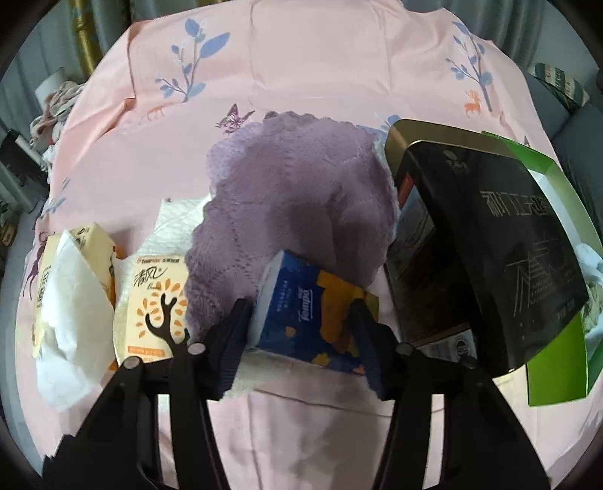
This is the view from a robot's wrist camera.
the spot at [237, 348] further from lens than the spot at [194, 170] no
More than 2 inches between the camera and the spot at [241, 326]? yes
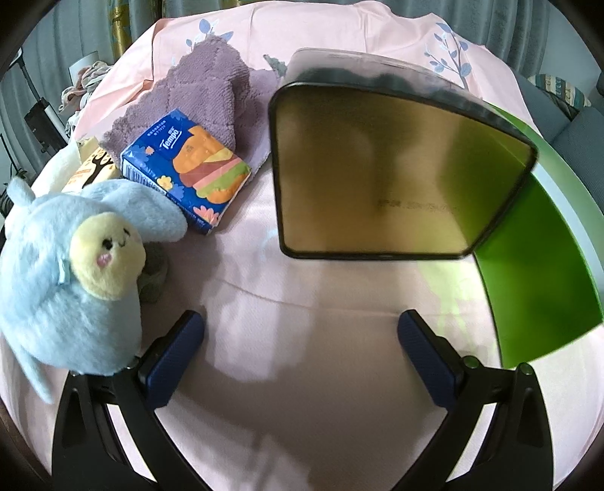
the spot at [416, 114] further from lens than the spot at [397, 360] no
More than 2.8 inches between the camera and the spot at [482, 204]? yes
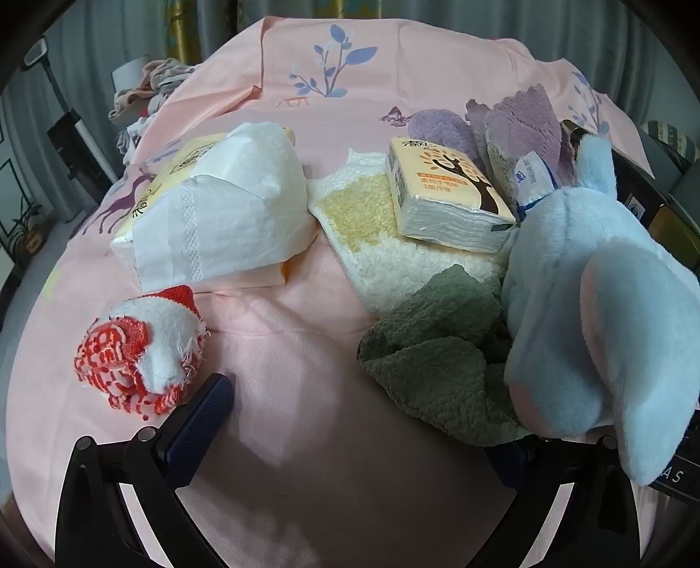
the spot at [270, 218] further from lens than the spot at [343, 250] no
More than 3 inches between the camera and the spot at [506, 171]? yes
